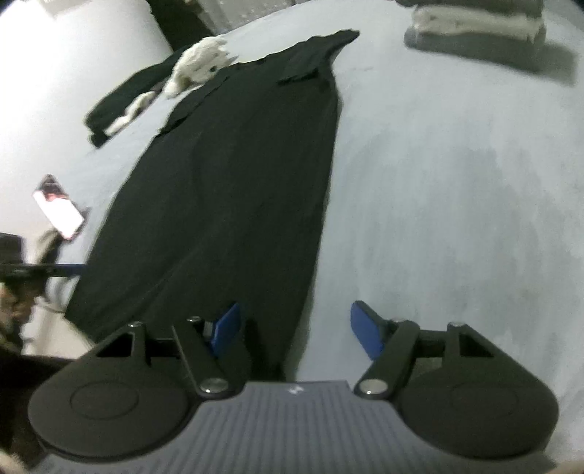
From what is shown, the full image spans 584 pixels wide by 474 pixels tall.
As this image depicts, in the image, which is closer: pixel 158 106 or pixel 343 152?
pixel 343 152

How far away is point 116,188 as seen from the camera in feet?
1.52

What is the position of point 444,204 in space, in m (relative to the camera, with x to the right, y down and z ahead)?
(0.099, -0.024, 0.159)

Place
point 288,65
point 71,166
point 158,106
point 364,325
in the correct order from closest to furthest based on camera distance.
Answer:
point 364,325 → point 288,65 → point 158,106 → point 71,166

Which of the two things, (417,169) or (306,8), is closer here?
(417,169)

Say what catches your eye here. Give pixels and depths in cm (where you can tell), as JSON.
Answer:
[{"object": "sheet", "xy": [456, 218], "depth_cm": 15.0}, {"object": "lit phone", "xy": [60, 211]}]

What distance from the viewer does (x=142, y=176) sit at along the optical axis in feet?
1.36

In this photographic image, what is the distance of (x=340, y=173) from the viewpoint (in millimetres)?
215

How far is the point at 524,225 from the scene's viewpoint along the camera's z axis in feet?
0.41

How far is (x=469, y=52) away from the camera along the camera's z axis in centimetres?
23.2

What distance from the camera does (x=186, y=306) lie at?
19.4 cm

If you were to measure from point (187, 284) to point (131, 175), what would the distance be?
1.207 ft

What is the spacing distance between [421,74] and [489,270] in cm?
25.4

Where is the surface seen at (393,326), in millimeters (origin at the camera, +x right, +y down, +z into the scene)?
(37, 31, 92)

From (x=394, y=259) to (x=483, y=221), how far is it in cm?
6.4

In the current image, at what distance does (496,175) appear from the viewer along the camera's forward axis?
0.15m

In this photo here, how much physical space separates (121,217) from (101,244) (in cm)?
5.6

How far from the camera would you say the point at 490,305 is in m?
0.12
